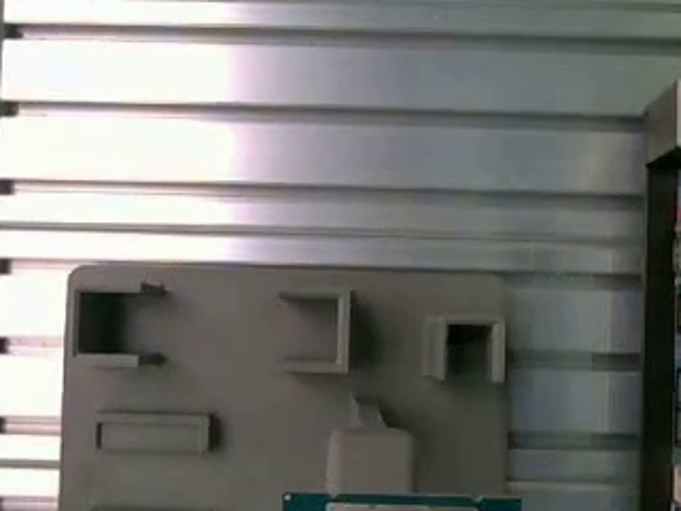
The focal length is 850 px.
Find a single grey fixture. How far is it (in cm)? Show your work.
Position in the image: (206, 420)
Endpoints: (62, 477), (503, 490)
Apparent size = √((503 − 62)² + (490 − 477)²) = 441 px
Real size ≈ 21.5 cm
Depth = focal length × real size ÷ apparent size = 850 × 21.5 ÷ 441 = 41.4 cm
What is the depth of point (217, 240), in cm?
42.2
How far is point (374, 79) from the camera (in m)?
0.423
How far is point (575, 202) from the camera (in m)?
0.421
